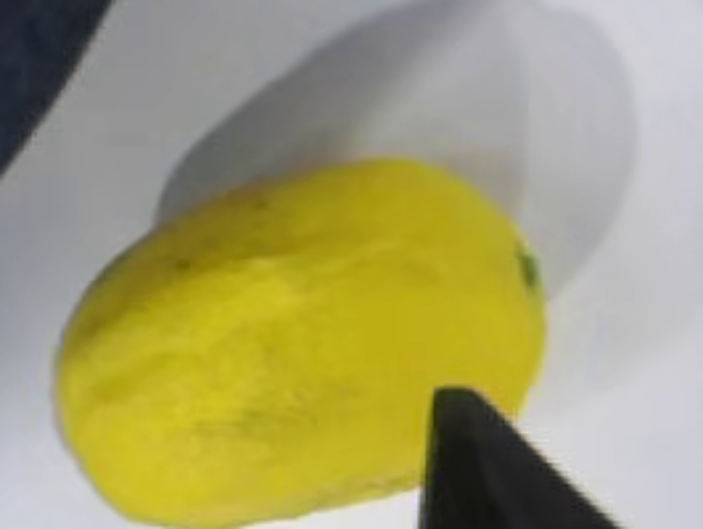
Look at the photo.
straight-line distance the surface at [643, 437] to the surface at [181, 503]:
2.9 inches
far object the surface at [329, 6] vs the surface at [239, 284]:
the surface at [329, 6]
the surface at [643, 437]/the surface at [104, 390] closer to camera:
the surface at [104, 390]
